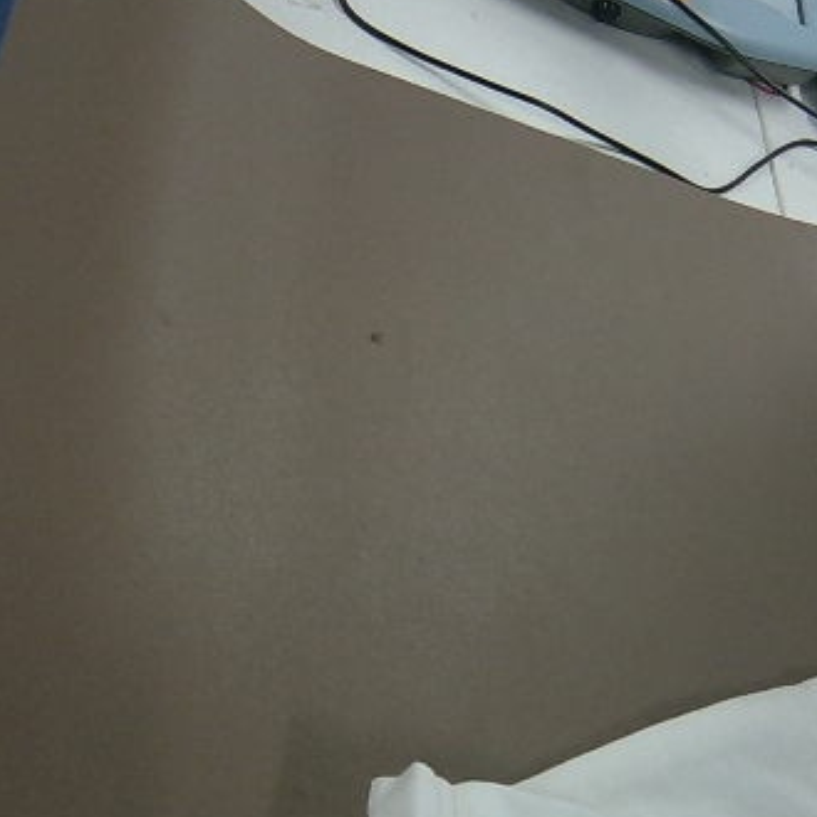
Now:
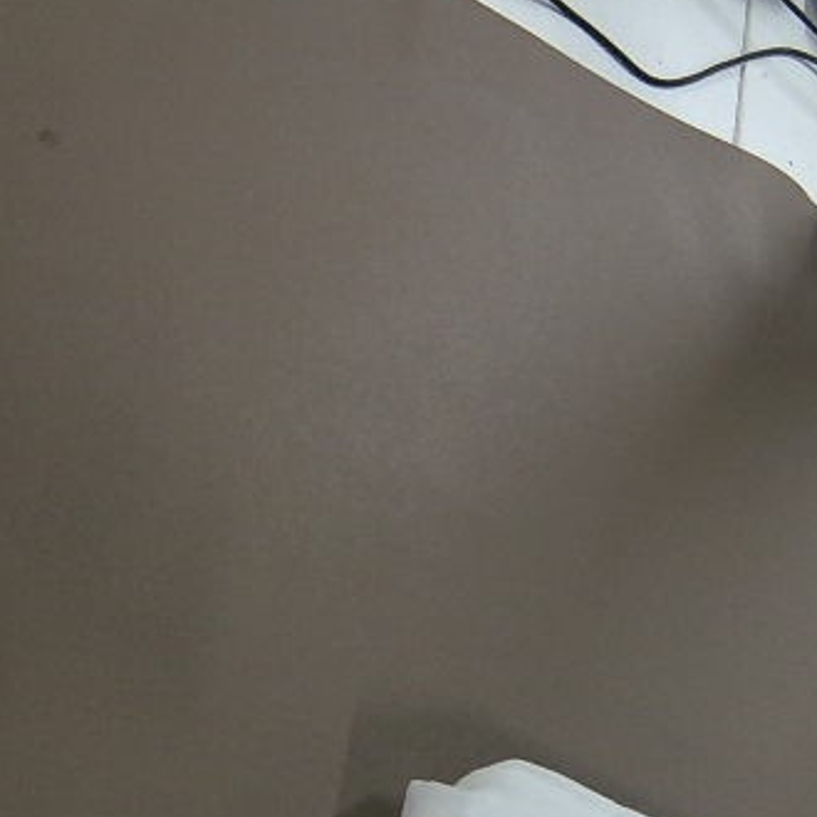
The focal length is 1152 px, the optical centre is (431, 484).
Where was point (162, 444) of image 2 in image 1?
[528, 556]
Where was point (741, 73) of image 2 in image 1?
[771, 168]
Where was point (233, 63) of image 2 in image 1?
[475, 248]
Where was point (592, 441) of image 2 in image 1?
out of view
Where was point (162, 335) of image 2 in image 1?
[499, 471]
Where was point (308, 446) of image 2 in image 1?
[626, 537]
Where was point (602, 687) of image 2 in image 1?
out of view
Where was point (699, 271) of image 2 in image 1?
out of view
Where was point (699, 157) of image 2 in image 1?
out of view
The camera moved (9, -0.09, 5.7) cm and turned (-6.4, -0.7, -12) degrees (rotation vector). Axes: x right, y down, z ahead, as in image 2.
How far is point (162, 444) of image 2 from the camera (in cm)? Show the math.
In image 1: (528, 556)
Lens distortion: small
Without the rotation = (528, 556) rotated by (6.4, 0.7, 12) degrees = (538, 448)
Parallax in x = 538 - 162 = 376 px
Pixels from centre = 538 - 431 = 107 px
Depth = (focal length * move right - pixels from centre * move ahead) / parallax = (1152 * 9 - 107 * 5.7) / 376 = (10368 - 609.9) / 376 = 9758.1 / 376 = 26.0 cm
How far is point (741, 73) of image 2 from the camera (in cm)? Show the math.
In image 1: (771, 168)
Lens distortion: small
Without the rotation = (771, 168) rotated by (6.4, 0.7, 12) degrees = (873, 108)
Parallax in x = 873 - 741 = 132 px
Pixels from centre = 873 - 431 = 442 px
Depth = (focal length * move right - pixels from centre * move ahead) / parallax = (1152 * 9 - 442 * 5.7) / 132 = (10368 - 2519.4) / 132 = 7848.6 / 132 = 59.5 cm
